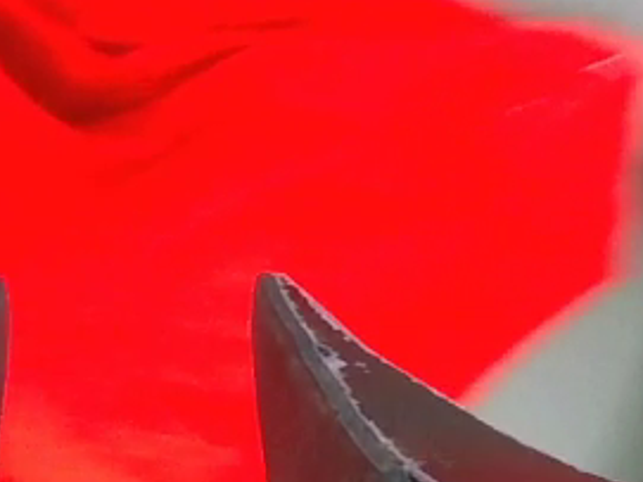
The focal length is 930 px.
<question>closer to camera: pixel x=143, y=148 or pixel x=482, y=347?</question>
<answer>Pixel x=143, y=148.</answer>
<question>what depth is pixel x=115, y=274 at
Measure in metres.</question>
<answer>0.259 m.</answer>
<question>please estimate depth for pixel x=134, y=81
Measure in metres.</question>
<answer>0.252 m.</answer>
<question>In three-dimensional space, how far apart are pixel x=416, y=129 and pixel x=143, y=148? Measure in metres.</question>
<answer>0.079 m.</answer>
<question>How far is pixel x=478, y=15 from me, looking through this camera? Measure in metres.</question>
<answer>0.275 m.</answer>
